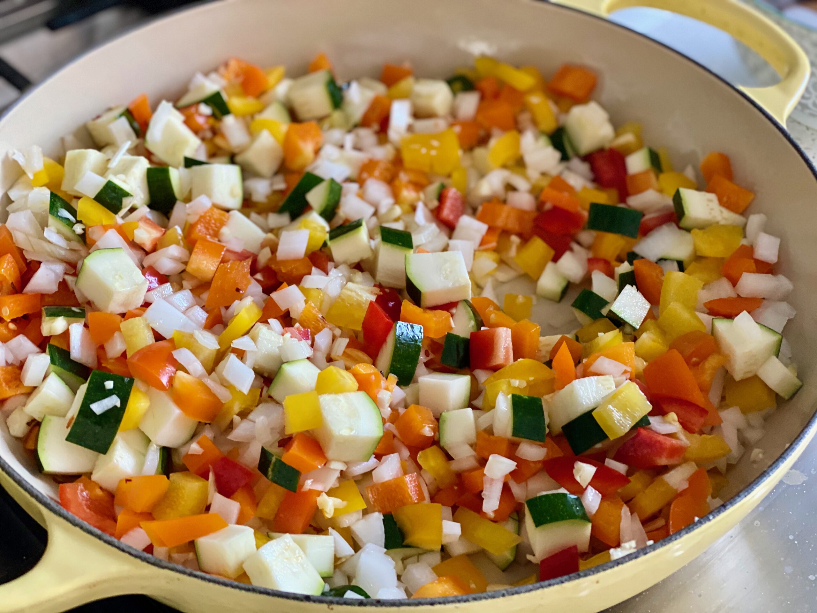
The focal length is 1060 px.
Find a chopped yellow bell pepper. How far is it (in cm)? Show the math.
Position in the image: (485, 532)
Opposite edges: (454, 515), (512, 546)
Apparent size = sqrt((512 - 454)**2 + (546 - 515)**2) = 66 px
Physical size ~ 2.2 cm
Distance = focal length * physical size / apparent size = 1060 * 2.2 / 66 = 35.3 cm
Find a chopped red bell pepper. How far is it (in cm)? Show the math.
Position in the image: (598, 480)
Opposite edges: (543, 465), (628, 482)
Apparent size = sqrt((628 - 543)**2 + (482 - 465)**2) = 87 px
Physical size ~ 3.0 cm
Distance = focal length * physical size / apparent size = 1060 * 3.0 / 87 = 36.6 cm
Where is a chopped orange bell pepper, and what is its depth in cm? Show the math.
Position in the image: (182, 529)
Opposite edges: (148, 534), (226, 522)
Apparent size = sqrt((226 - 148)**2 + (534 - 522)**2) = 79 px
Physical size ~ 2.6 cm
Distance = focal length * physical size / apparent size = 1060 * 2.6 / 79 = 34.9 cm
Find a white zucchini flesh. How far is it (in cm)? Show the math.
Position in the image: (283, 568)
Opposite edges: (250, 556), (323, 583)
Apparent size = sqrt((323 - 250)**2 + (583 - 556)**2) = 78 px
Physical size ~ 2.4 cm
Distance = focal length * physical size / apparent size = 1060 * 2.4 / 78 = 32.6 cm
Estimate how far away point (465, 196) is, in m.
0.471
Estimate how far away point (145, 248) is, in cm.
41.2
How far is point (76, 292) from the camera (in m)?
0.396
